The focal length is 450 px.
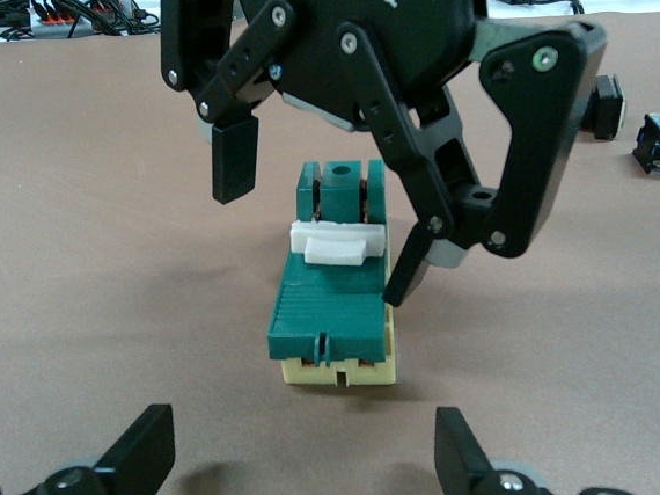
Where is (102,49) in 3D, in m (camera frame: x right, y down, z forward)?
(-0.318, -0.276, 0.633)

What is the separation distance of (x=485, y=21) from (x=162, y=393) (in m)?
0.171

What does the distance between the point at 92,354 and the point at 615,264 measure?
25.6 centimetres

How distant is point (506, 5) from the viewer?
0.813 m

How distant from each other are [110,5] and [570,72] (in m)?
0.905

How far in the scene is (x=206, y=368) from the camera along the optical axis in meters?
0.187

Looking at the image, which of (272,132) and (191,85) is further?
(272,132)

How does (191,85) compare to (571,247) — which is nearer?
(191,85)

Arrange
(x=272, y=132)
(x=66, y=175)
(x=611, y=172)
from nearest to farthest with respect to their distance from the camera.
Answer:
(x=611, y=172)
(x=66, y=175)
(x=272, y=132)

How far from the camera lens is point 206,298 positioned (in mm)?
221

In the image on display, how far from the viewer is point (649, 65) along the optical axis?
18.59 inches

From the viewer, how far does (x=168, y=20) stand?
0.171 meters

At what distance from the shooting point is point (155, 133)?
387mm

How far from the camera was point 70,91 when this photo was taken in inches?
19.37

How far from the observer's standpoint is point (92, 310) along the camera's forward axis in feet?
0.715

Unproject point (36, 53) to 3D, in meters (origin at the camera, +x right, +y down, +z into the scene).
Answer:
(-0.410, -0.270, 0.632)

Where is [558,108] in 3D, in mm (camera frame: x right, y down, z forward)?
(57, -34, 112)

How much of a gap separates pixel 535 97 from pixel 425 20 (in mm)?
36

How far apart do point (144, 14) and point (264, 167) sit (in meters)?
0.690

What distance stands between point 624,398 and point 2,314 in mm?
278

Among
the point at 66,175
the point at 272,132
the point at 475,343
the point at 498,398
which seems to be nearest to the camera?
the point at 498,398

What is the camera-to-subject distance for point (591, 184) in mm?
291

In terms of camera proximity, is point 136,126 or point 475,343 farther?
point 136,126
